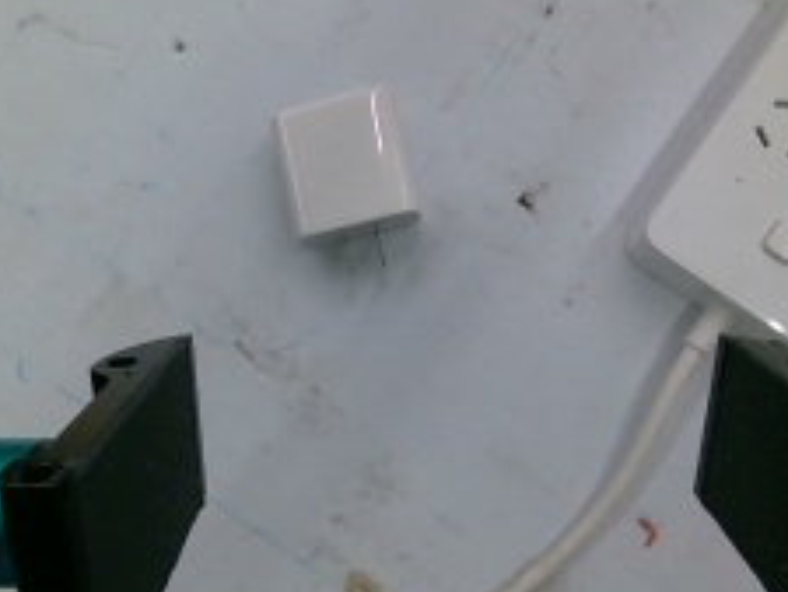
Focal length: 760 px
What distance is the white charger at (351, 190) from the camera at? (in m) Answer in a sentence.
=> The camera is separated from the white charger at (351, 190) by 0.279 m.
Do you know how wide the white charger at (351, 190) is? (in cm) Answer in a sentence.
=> The physical width of the white charger at (351, 190) comes out to 4.3 cm.
